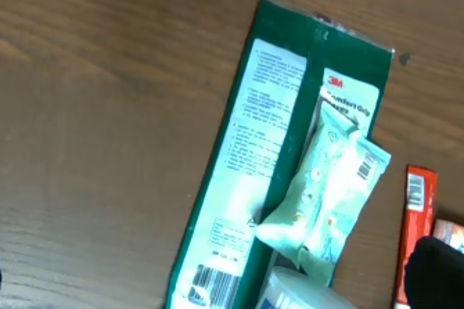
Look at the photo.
What's the left-right separation from the fingertips to the barcode at pixel (215, 283)?

To be in line with the barcode at pixel (215, 283), the fingertips should slide 14 millimeters to the right.

If I wanted my jaws lined up with the red packet at pixel (421, 176), how far would I slide sideways?

Compared with the fingertips, the red packet at pixel (421, 176) sits off to the side by 212 millimeters to the right.

Report the depth value at the barcode at pixel (215, 283).

The z-distance from the camera to the barcode at pixel (215, 283) is 362 millimeters.

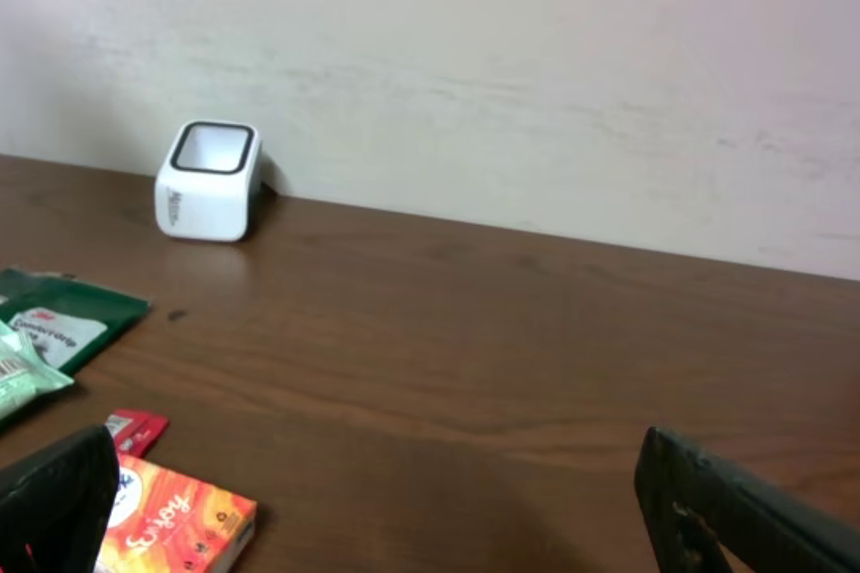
What's the left-right separation from the fingertips to the barcode at pixel (5, 366)?

To be in line with the barcode at pixel (5, 366), the fingertips should slide 209 millimeters to the left.

If I wanted my jaws lined up with the small white scanner at pixel (207, 177), how far would I slide sideways?

Compared with the fingertips, the small white scanner at pixel (207, 177) sits off to the side by 155 millimeters to the left.

Report the depth value at the red packet at pixel (137, 427).

The z-distance from the camera to the red packet at pixel (137, 427) is 297 millimeters.

